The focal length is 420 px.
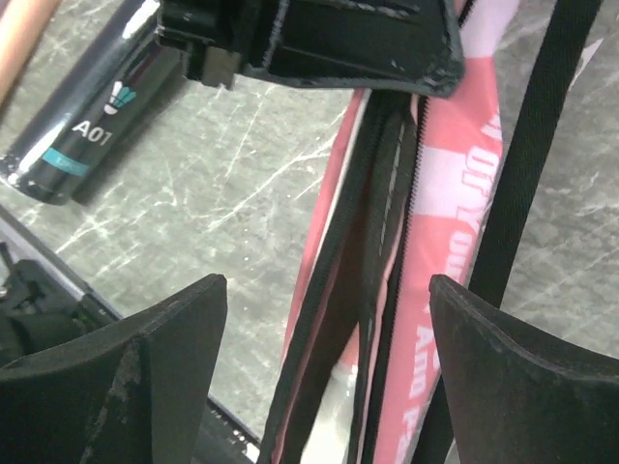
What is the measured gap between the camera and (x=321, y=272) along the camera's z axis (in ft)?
0.544

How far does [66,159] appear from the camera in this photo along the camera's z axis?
39.7 cm

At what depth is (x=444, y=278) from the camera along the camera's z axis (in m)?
0.132

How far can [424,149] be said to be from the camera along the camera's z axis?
15.9cm

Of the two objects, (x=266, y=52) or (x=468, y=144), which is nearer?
(x=266, y=52)

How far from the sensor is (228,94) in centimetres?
40.8

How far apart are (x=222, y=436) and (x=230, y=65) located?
36.2cm

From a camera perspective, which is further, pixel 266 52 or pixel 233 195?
pixel 233 195

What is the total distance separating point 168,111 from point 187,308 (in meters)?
0.359

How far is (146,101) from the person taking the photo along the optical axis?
408 millimetres

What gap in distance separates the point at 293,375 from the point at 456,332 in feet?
0.275

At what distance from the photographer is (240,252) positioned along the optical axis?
389 millimetres

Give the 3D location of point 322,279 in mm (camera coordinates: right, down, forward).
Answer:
(5, 19, 166)

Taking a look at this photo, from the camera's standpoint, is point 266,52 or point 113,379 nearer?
point 113,379

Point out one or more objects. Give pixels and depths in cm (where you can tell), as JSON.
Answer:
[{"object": "black strap", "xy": [533, 145]}, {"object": "black tube", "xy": [88, 106], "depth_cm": 38.5}]

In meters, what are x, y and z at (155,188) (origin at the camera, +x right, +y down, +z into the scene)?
(-0.150, -0.043, 0.423)

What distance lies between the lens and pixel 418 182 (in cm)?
16.3

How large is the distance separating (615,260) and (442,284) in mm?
253
